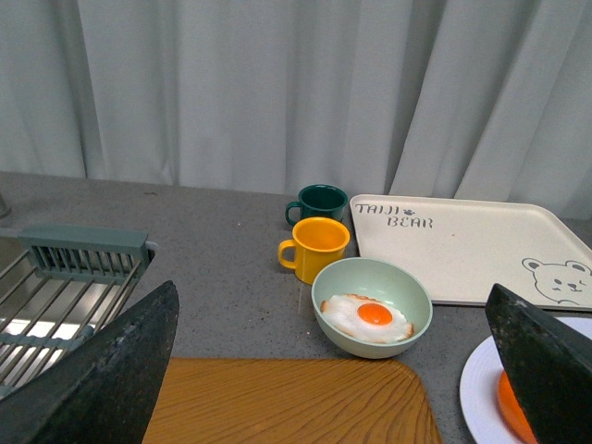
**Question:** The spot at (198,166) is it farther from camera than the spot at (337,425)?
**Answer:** Yep.

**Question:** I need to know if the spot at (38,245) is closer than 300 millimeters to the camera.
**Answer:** Nope.

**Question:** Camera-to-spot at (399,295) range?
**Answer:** 448 millimeters.

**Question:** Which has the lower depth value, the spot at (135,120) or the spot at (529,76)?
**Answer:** The spot at (529,76).

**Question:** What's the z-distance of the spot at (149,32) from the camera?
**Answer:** 580 millimeters.

